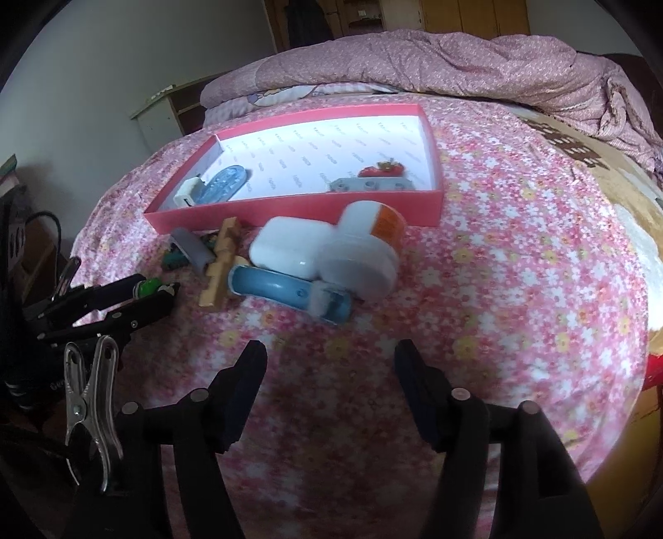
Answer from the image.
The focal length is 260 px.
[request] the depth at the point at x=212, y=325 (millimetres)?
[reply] I'd estimate 160 mm.
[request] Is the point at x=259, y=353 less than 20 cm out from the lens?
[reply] yes
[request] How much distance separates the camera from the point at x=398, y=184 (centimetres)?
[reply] Approximately 18.8 cm.
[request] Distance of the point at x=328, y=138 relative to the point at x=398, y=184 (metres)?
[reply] 0.134 m or so.
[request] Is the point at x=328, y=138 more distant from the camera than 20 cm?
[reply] yes
